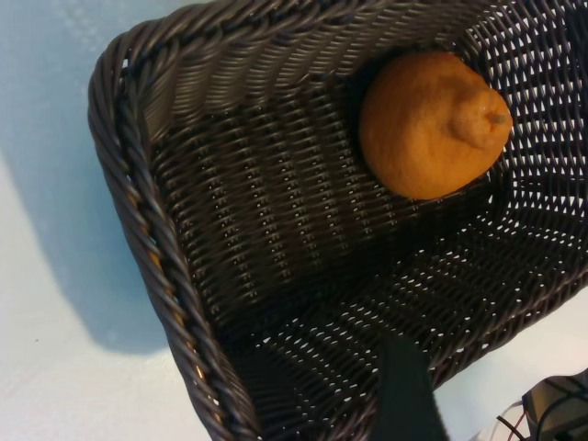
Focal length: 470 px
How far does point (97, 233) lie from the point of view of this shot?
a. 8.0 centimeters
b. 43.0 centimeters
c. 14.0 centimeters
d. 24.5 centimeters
d
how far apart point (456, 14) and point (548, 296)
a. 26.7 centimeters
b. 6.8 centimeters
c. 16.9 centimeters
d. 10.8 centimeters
c
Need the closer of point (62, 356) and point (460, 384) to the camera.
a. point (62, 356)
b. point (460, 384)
a
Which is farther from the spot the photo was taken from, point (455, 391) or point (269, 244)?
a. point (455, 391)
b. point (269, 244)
a
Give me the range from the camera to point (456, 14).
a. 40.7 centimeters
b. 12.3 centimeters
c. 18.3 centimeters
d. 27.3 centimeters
d
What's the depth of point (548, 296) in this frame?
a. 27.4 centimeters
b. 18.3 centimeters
a
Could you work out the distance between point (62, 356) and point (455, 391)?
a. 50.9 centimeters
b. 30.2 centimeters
b
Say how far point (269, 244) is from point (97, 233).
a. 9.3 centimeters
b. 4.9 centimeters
a
